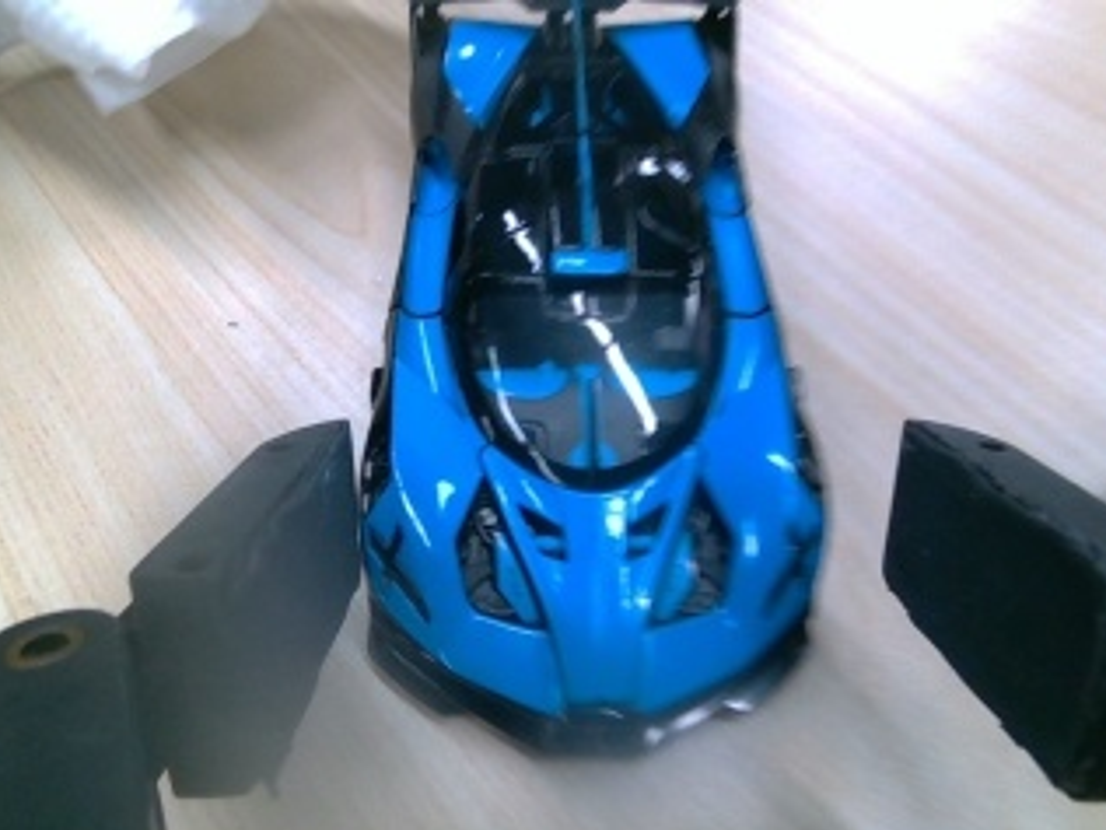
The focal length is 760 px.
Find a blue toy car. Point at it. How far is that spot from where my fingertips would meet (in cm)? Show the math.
Where the fingertips would meet: at (615, 463), depth ≈ 11.2 cm
Blue toy car: at (596, 516), depth ≈ 10.6 cm
Forward = object depth - fingertip depth = 10.6 - 11.2 = -0.6 cm
Right of the fingertips ≈ -0.3 cm
Down from the fingertips ≈ 0.7 cm
Straight-line distance = √(forward² + right² + down²) = √((-0.6)² + (-0.3)² + 0.7²) = 1.0 cm
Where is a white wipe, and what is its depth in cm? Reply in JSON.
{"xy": [131, 43], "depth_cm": 14.1}
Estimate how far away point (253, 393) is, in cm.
14.1
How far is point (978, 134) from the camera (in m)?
0.185
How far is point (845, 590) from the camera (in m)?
0.124
